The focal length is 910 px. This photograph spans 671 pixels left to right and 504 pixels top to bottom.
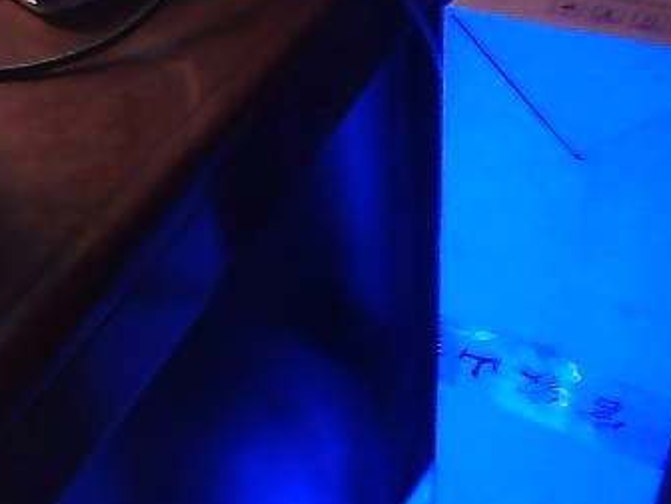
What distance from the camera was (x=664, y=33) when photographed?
303 mm

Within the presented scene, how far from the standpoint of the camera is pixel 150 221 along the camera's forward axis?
0.999 ft

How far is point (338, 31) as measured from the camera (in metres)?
0.403

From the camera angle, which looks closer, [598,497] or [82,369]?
[82,369]

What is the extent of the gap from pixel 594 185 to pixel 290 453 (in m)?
0.466

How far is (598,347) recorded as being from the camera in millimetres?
396

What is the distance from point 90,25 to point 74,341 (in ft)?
0.585

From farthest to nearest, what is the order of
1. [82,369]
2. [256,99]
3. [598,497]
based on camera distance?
[598,497] → [256,99] → [82,369]

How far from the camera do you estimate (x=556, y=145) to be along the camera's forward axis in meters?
0.342

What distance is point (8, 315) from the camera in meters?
0.269

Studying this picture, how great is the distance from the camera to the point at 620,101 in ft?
1.042

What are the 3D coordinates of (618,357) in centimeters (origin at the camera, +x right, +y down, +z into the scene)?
(12.3, 4.6, 39.4)

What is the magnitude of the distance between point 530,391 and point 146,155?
0.722 ft

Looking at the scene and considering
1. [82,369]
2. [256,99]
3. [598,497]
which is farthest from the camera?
[598,497]

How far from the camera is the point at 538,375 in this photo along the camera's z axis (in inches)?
16.78

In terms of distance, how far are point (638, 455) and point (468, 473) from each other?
0.108 m

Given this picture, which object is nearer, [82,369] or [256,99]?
[82,369]

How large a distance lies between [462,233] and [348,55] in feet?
0.323

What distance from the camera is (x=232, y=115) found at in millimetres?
343

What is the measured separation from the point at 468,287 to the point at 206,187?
142mm

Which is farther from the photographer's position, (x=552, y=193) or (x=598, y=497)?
(x=598, y=497)

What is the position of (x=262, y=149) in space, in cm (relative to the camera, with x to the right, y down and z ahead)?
(-2.9, -4.1, 35.8)

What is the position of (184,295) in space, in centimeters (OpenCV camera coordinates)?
(-5.3, 1.5, 32.4)
